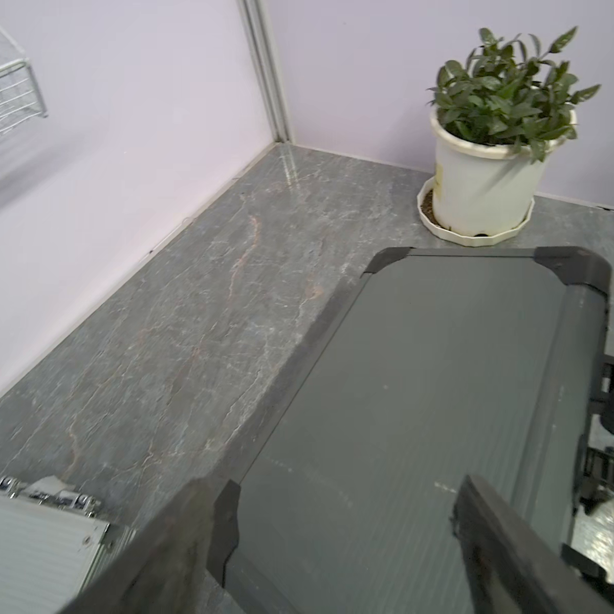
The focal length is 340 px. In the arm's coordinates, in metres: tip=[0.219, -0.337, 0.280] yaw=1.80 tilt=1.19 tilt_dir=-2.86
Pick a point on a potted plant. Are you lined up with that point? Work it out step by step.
Potted plant: pixel (503, 116)
Spot straight below the gripper: (362, 565)
Offset right in the picture ≈ 0.181 m
Offset up in the picture ≈ 0.354 m
Picture right, in the arm's axes = (cos(yaw), sin(yaw)) = (cos(1.80), sin(1.80)) = (-0.227, 0.974)
Picture up, in the arm's axes = (-sin(yaw), cos(yaw)) = (-0.974, -0.227)
Move = offset right × picture right + offset up × picture up = 0.181 × (-0.227, 0.974) + 0.354 × (-0.974, -0.227) = (-0.386, 0.096) m
Target = tip + move = (0.219, -0.337) + (-0.386, 0.096) = (-0.167, -0.241) m
Length of the move = √((-0.386)² + 0.096²) = 0.398 m
Lined up (within 0.02 m)? 0.398 ≥ 0.02, so no
